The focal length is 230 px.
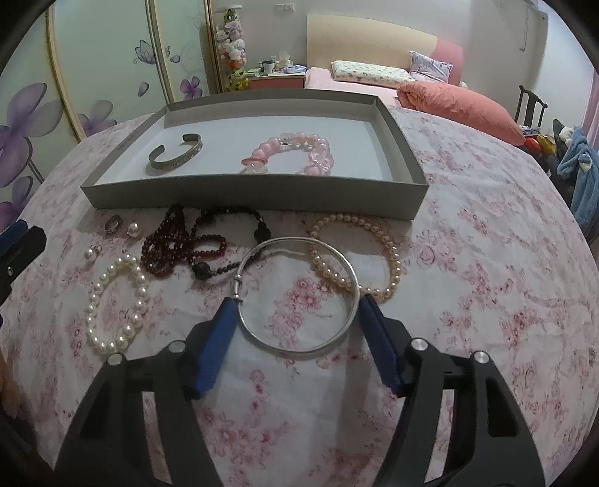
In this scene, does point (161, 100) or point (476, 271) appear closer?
point (476, 271)

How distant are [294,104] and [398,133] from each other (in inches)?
6.07

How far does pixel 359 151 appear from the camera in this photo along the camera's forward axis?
214 mm

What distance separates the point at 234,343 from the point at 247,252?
0.191 feet

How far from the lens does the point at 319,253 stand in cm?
14.3

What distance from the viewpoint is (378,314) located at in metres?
0.095

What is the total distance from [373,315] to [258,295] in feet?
0.212

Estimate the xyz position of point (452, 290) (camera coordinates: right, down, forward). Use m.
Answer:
(0.100, 0.030, 0.123)

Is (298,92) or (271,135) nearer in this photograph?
(271,135)

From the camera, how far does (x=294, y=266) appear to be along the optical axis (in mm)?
138

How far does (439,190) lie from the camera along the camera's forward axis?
182 millimetres

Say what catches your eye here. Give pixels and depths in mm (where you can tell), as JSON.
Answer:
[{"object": "grey cardboard tray", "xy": [262, 195], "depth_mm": 151}, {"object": "pink floral-clothed worktop", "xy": [468, 285], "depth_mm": 124}, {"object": "thin silver wire bangle", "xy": [298, 294]}]

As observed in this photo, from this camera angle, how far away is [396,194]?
13.9cm

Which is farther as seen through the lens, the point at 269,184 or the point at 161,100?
the point at 161,100

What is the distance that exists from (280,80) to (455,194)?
183.7 centimetres

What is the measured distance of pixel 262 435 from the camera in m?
0.081

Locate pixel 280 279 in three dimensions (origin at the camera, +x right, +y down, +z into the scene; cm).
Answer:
(-1.1, 2.0, 13.3)

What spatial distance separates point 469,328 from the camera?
0.106 meters
